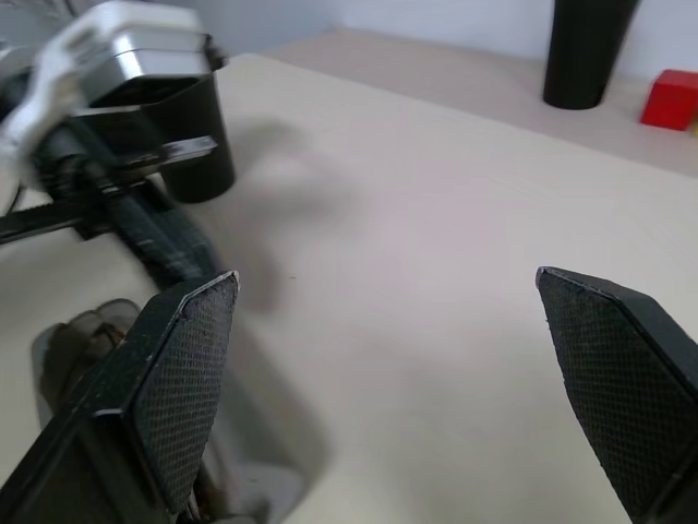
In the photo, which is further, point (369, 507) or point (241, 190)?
point (241, 190)

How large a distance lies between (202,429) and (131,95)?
151 millimetres

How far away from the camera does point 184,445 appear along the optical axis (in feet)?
0.227

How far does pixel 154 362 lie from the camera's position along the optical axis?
6.2 cm

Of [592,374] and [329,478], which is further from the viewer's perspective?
[329,478]

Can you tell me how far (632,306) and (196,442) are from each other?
0.077 metres

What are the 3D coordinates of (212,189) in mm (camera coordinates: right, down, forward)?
(-110, -59, 358)

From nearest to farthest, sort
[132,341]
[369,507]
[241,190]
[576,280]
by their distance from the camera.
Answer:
1. [132,341]
2. [576,280]
3. [369,507]
4. [241,190]

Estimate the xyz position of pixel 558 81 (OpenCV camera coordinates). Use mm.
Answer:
(220, -184, 441)

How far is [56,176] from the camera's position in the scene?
19.0 centimetres

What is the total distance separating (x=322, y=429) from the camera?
0.642 ft

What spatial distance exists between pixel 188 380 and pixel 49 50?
0.584 feet

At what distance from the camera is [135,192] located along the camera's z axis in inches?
7.61

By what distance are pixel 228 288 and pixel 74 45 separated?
0.142 m

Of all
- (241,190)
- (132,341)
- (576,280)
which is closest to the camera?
(132,341)

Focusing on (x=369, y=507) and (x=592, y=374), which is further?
(x=369, y=507)

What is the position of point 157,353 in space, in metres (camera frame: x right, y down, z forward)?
(-0.028, 0.014, 0.064)

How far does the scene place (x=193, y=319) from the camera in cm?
7.6

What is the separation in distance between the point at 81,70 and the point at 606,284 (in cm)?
19.4

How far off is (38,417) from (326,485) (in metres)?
0.151

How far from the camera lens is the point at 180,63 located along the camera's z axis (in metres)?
0.172

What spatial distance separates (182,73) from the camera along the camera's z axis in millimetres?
172

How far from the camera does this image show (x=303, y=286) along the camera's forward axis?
264mm
